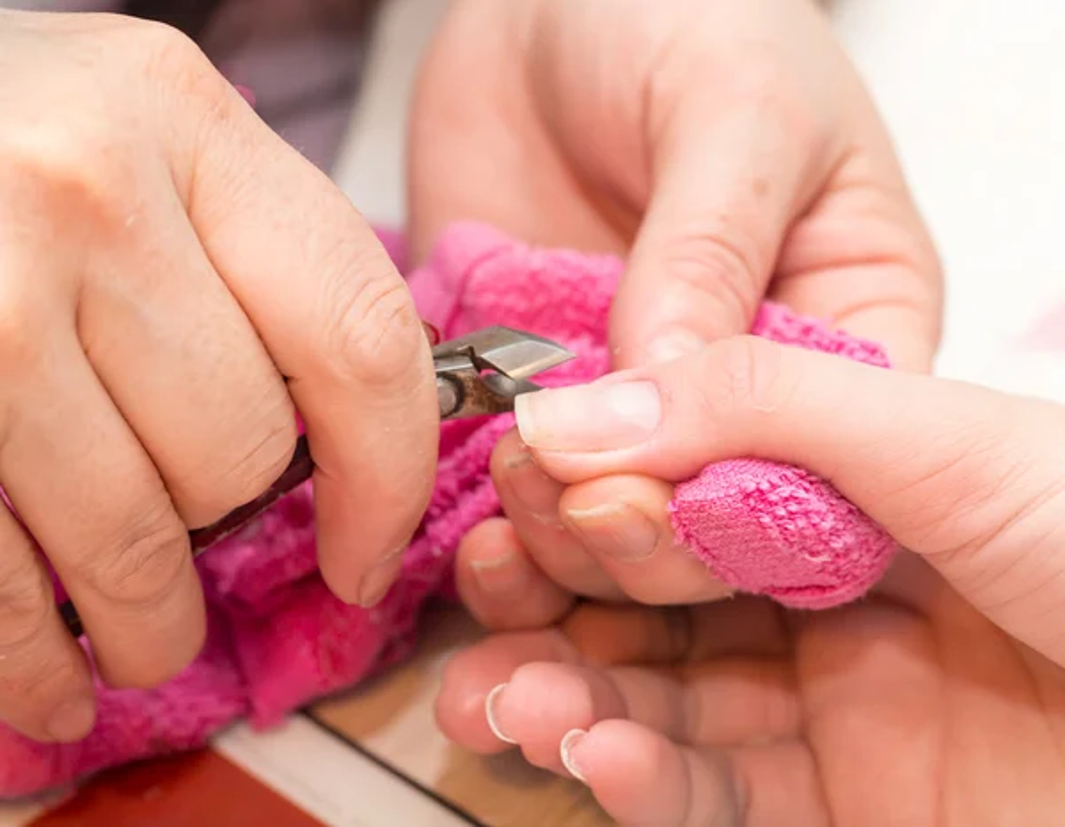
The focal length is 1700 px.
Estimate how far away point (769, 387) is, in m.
0.23
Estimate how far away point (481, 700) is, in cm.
25.1
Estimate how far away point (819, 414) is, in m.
0.23
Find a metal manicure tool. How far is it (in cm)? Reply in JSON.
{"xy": [460, 394], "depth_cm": 24.2}
